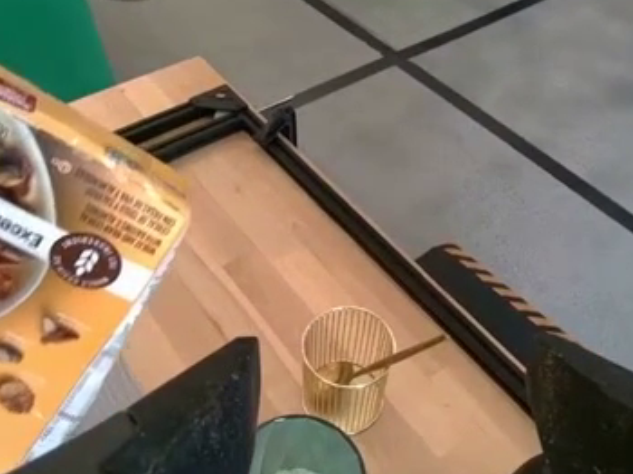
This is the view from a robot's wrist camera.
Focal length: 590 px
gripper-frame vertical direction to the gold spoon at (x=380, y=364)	down
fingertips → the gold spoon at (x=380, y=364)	39 cm
